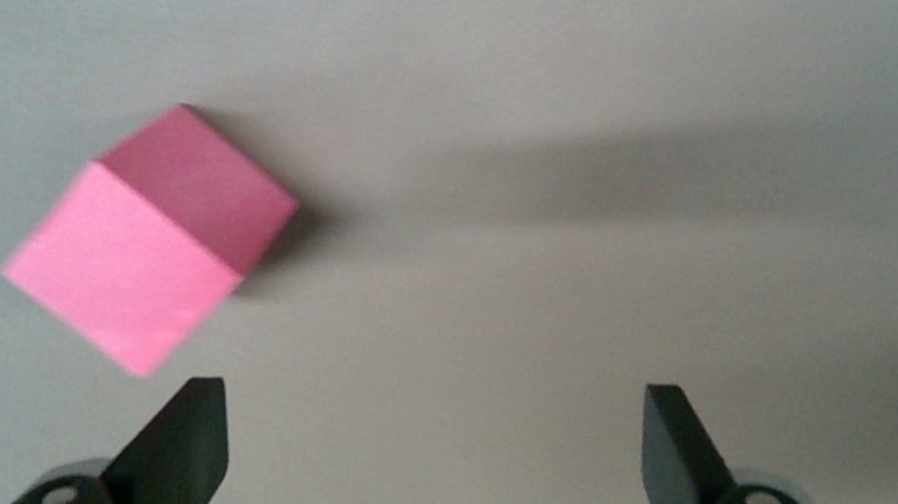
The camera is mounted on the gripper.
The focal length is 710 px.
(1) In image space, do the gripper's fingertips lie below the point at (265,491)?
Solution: No.
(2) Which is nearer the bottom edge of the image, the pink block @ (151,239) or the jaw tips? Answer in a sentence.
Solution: The jaw tips are nearer the bottom of the image than the pink block @ (151,239).
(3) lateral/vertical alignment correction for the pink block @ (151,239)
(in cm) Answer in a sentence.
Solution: Jog 9.6 cm left and 2.9 cm up.
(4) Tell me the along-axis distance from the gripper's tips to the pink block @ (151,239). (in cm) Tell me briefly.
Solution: Approximately 6.6 cm.
